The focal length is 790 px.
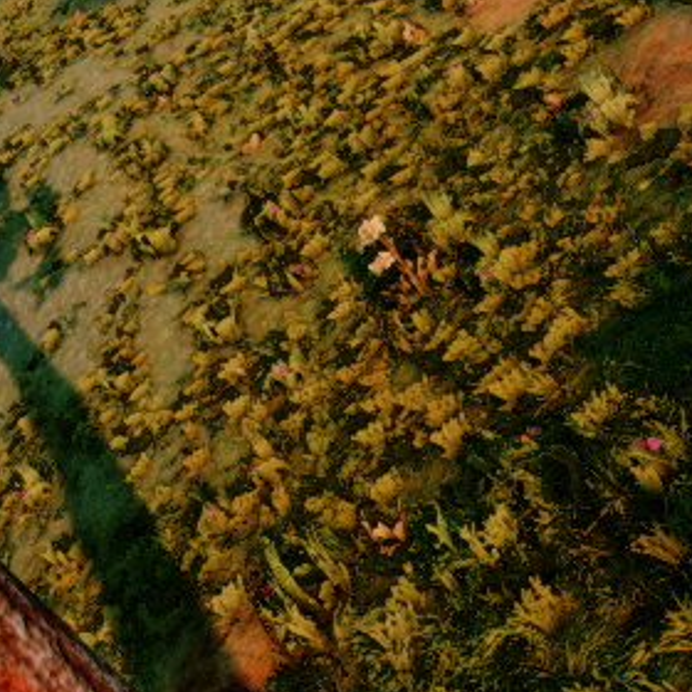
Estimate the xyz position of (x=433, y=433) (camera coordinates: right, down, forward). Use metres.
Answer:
(0.50, 0.50, 5.40)

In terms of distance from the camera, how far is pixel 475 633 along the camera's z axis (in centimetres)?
427

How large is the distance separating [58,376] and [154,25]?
740 cm

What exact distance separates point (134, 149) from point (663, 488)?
341 inches

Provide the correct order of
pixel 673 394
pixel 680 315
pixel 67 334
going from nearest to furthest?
pixel 673 394, pixel 680 315, pixel 67 334

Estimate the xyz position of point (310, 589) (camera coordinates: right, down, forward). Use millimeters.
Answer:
(-277, 1456, 5379)

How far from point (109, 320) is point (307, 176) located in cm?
282

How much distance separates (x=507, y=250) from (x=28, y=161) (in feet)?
29.9

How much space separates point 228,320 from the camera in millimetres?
7656

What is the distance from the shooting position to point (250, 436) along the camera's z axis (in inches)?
250

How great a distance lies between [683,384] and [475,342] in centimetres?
173

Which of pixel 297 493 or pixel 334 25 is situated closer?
pixel 297 493

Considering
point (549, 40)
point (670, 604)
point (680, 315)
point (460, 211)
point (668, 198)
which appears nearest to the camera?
point (670, 604)

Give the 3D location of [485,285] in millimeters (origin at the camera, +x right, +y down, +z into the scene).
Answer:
(956, -478, 6000)

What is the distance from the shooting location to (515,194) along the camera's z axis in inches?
261

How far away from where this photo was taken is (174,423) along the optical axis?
7457mm

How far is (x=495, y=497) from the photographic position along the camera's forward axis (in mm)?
4638

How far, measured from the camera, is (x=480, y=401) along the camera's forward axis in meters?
5.36

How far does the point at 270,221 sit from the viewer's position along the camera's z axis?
8.50m

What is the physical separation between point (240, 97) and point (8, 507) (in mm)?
5898

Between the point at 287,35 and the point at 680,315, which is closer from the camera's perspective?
the point at 680,315

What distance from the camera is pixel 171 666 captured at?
5805 millimetres

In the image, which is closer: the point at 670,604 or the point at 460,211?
the point at 670,604
